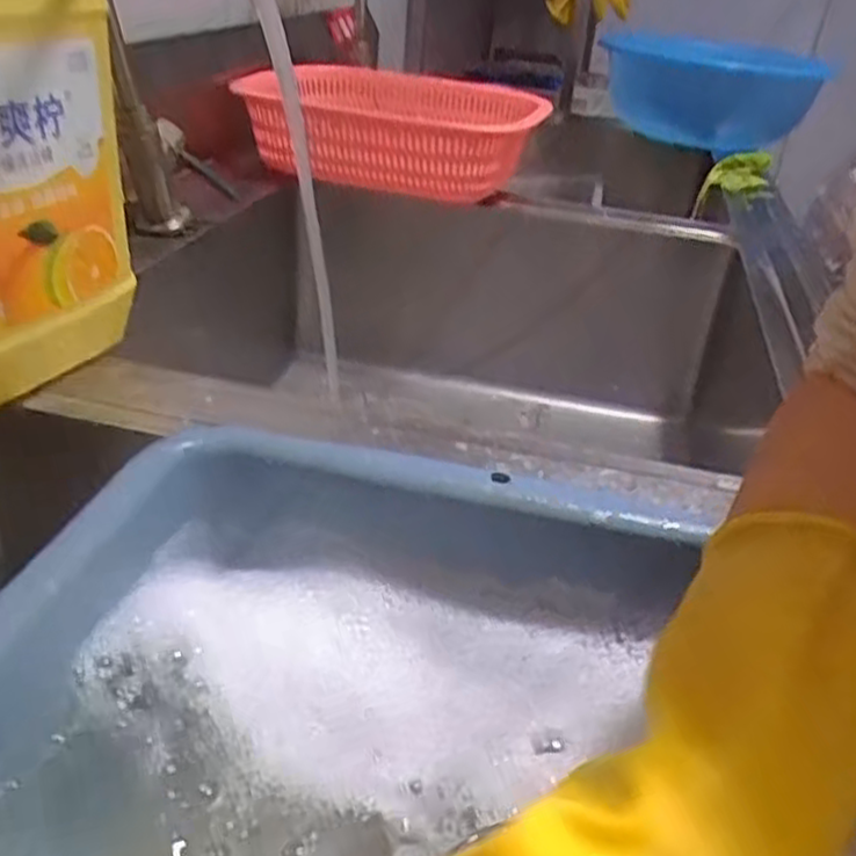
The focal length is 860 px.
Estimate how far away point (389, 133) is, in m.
0.95
